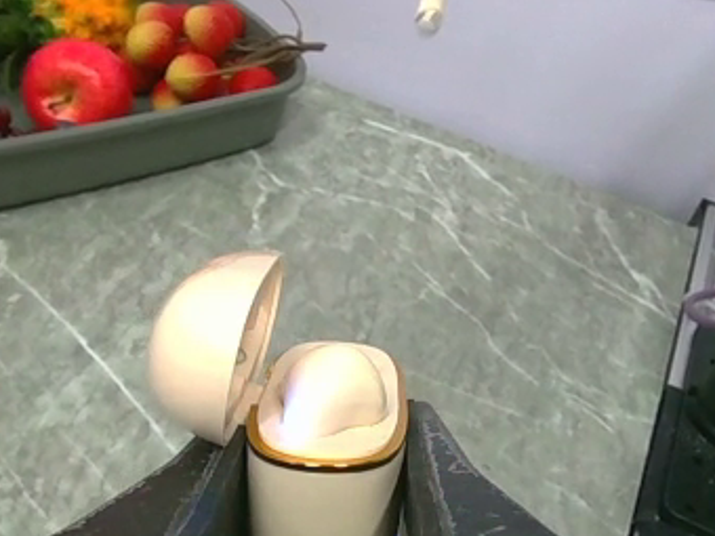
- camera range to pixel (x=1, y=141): 51.9 centimetres
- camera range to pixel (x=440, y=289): 58.8 centimetres
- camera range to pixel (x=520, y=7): 73.3 centimetres
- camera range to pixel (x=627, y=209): 72.5 centimetres
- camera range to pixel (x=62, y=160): 55.7 centimetres
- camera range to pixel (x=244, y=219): 61.0 centimetres
